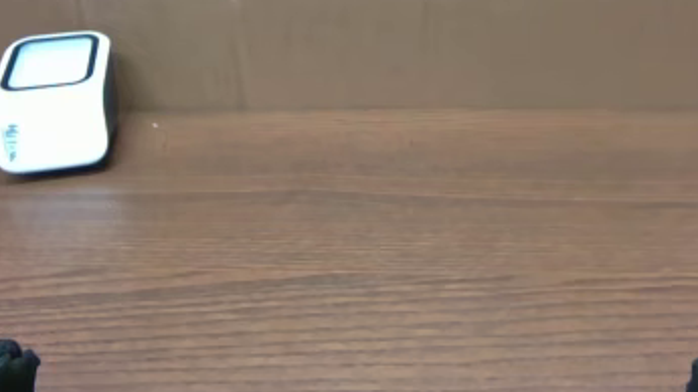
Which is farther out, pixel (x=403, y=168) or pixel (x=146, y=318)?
Pixel (x=403, y=168).
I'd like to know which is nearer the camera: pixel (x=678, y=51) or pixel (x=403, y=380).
Pixel (x=403, y=380).
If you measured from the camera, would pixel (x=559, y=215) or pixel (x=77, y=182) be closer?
Pixel (x=559, y=215).
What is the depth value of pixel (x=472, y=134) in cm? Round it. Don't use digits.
Fifty-eight centimetres.
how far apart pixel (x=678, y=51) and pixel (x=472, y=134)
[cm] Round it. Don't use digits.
Twenty-one centimetres.
